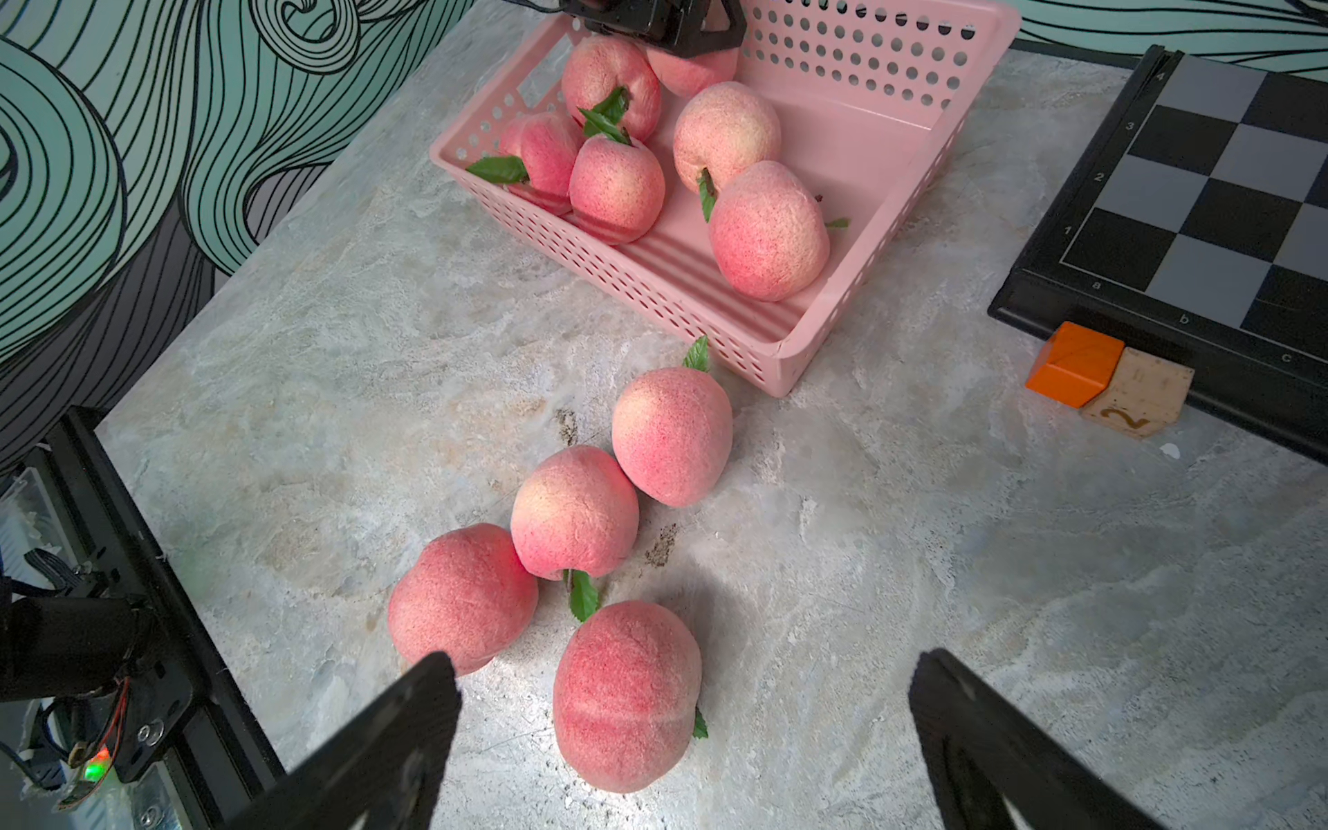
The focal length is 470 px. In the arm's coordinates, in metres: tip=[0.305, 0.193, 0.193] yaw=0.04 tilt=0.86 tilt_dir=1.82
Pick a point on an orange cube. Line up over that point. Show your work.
Orange cube: at (1081, 355)
Spot straight below the gripper: (753, 633)
Offset right in the picture ≈ 0.183 m
Offset up in the picture ≈ 0.131 m
Picture right, in the arm's axes = (cos(yaw), sin(yaw)) = (cos(0.04), sin(0.04)) = (0.999, 0.040)
Picture up, in the arm's axes = (-sin(yaw), cos(yaw)) = (-0.040, 0.999)
Move = offset right × picture right + offset up × picture up = 0.183 × (0.999, 0.040) + 0.131 × (-0.040, 0.999) = (0.178, 0.138) m
Goal = tip + move = (0.305, 0.193) + (0.178, 0.138) = (0.483, 0.331) m
Distance to move = √(0.178² + 0.138²) = 0.225 m
Lined up already (within 0.02 m)? 0.225 ≥ 0.02, so no
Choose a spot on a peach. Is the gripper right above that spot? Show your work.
Peach: at (629, 667)
Spot straight below the gripper: (753, 633)
Offset right in the picture ≈ -0.053 m
Offset up in the picture ≈ -0.012 m
Picture right, in the arm's axes = (cos(yaw), sin(yaw)) = (cos(0.04), sin(0.04)) = (0.999, 0.040)
Picture up, in the arm's axes = (-sin(yaw), cos(yaw)) = (-0.040, 0.999)
Move = offset right × picture right + offset up × picture up = -0.053 × (0.999, 0.040) + (-0.012) × (-0.040, 0.999) = (-0.052, -0.014) m
Goal = tip + move = (0.305, 0.193) + (-0.052, -0.014) = (0.253, 0.179) m
Distance to move = √((-0.052)² + (-0.014)²) = 0.054 m
Lined up (within 0.02 m)? 0.054 ≥ 0.02, so no
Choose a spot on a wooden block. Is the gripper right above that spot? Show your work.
Wooden block: at (1141, 402)
Spot straight below the gripper: (753, 633)
Offset right in the picture ≈ 0.202 m
Offset up in the picture ≈ 0.103 m
Picture right, in the arm's axes = (cos(yaw), sin(yaw)) = (cos(0.04), sin(0.04)) = (0.999, 0.040)
Picture up, in the arm's axes = (-sin(yaw), cos(yaw)) = (-0.040, 0.999)
Move = offset right × picture right + offset up × picture up = 0.202 × (0.999, 0.040) + 0.103 × (-0.040, 0.999) = (0.198, 0.111) m
Goal = tip + move = (0.305, 0.193) + (0.198, 0.111) = (0.503, 0.304) m
Distance to move = √(0.198² + 0.111²) = 0.227 m
Lined up (within 0.02 m)? 0.227 ≥ 0.02, so no
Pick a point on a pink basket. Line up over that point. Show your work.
Pink basket: at (869, 79)
Spot straight below the gripper: (753, 633)
Offset right in the picture ≈ 0.110 m
Offset up in the picture ≈ 0.363 m
Picture right, in the arm's axes = (cos(yaw), sin(yaw)) = (cos(0.04), sin(0.04)) = (0.999, 0.040)
Picture up, in the arm's axes = (-sin(yaw), cos(yaw)) = (-0.040, 0.999)
Move = offset right × picture right + offset up × picture up = 0.110 × (0.999, 0.040) + 0.363 × (-0.040, 0.999) = (0.095, 0.367) m
Goal = tip + move = (0.305, 0.193) + (0.095, 0.367) = (0.400, 0.560) m
Distance to move = √(0.095² + 0.367²) = 0.379 m
Lined up already (within 0.02 m)? 0.379 ≥ 0.02, so no
